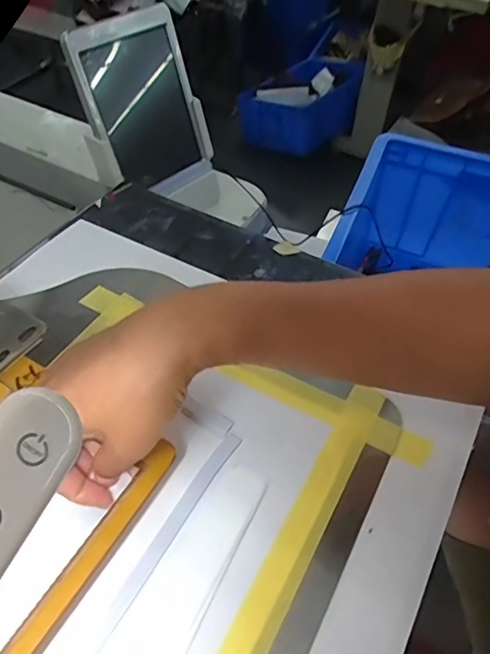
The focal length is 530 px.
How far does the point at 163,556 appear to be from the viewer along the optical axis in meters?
0.317

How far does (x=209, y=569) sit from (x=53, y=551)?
0.338ft

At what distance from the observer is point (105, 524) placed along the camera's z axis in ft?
0.990

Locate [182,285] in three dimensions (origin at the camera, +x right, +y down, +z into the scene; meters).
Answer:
(-0.055, -0.036, 0.462)

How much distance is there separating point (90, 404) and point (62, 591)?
0.104 metres

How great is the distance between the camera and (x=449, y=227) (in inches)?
33.05

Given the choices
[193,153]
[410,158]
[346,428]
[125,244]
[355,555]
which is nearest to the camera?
[355,555]

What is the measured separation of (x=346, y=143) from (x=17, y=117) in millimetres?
1529

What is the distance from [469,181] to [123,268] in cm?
55.7

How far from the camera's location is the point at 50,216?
0.530 m

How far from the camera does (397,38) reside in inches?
67.88

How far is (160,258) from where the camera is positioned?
0.480 metres

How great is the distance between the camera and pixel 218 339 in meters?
0.265

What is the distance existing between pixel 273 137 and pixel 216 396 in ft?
6.174

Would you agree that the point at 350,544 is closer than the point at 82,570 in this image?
No

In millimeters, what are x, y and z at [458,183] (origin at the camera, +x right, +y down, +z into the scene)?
(318, -214, 780)

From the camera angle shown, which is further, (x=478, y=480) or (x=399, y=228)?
(x=399, y=228)

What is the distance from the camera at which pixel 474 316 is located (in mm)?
298

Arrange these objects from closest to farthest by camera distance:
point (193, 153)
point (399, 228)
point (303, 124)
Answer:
point (193, 153) < point (399, 228) < point (303, 124)

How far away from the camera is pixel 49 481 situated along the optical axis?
0.156 meters

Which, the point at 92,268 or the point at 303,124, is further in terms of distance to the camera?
the point at 303,124

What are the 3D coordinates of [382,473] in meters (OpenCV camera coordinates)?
(0.091, 0.097, 0.350)

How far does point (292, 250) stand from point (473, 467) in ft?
0.802
